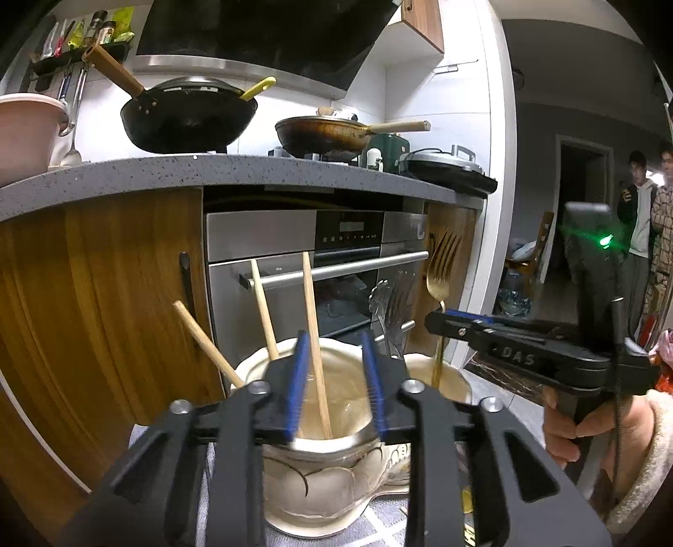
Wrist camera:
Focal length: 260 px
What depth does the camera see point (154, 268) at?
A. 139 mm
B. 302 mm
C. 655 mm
B
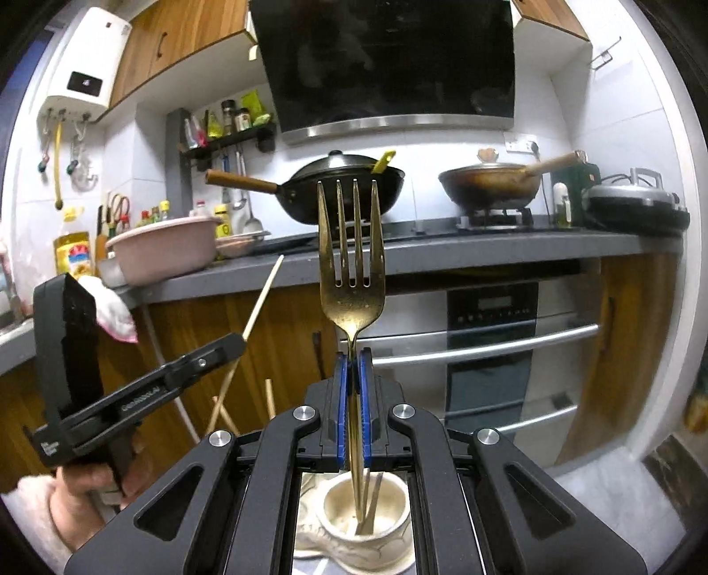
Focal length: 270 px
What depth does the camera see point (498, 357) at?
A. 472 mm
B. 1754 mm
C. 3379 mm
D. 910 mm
A
